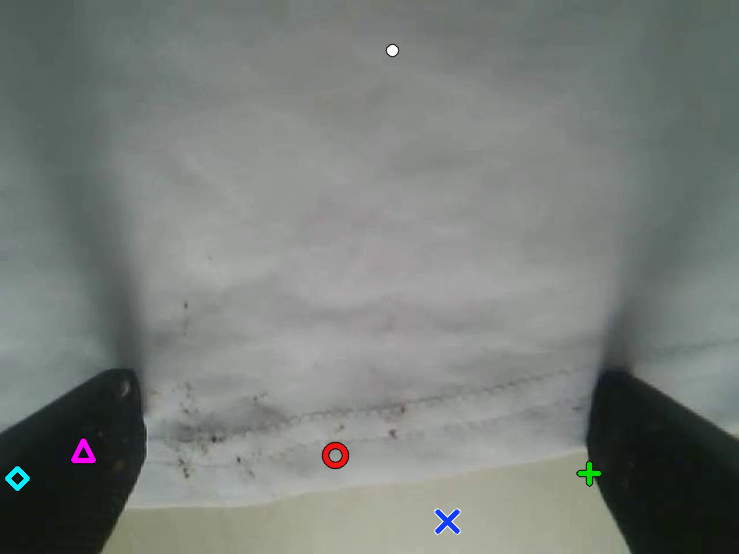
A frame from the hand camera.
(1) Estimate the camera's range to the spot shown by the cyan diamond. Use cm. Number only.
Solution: 7.9
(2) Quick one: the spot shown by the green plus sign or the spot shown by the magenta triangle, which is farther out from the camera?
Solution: spot shown by the green plus sign
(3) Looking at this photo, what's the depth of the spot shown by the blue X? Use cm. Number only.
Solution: 13.3
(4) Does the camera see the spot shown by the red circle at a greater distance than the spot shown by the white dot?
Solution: Yes.
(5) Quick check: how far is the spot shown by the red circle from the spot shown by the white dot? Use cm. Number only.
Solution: 8.7
